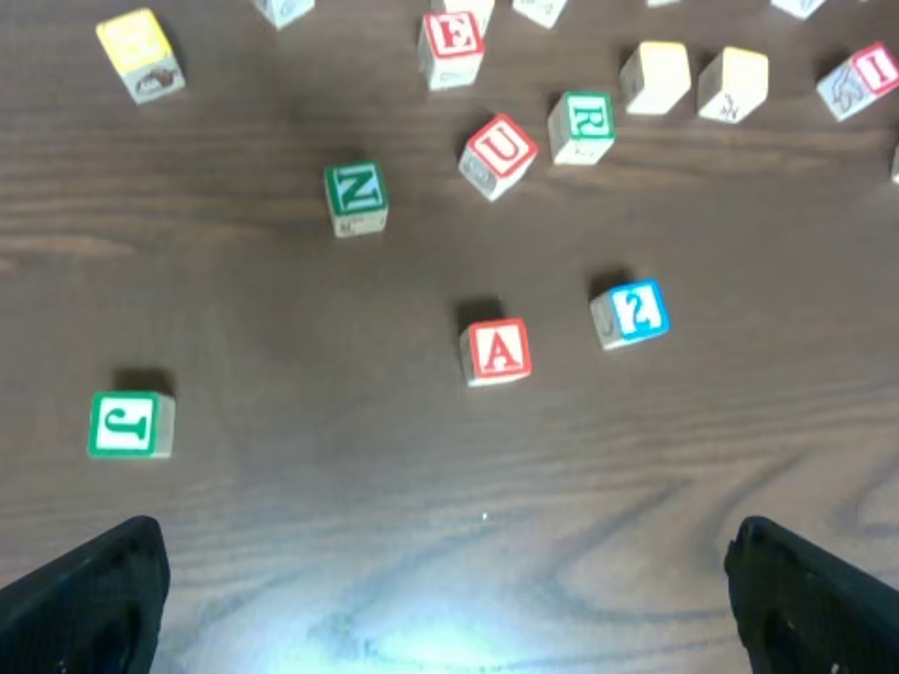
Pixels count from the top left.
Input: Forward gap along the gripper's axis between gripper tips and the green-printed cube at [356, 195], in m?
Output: Around 0.250m
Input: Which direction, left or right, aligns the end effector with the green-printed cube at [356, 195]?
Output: Left
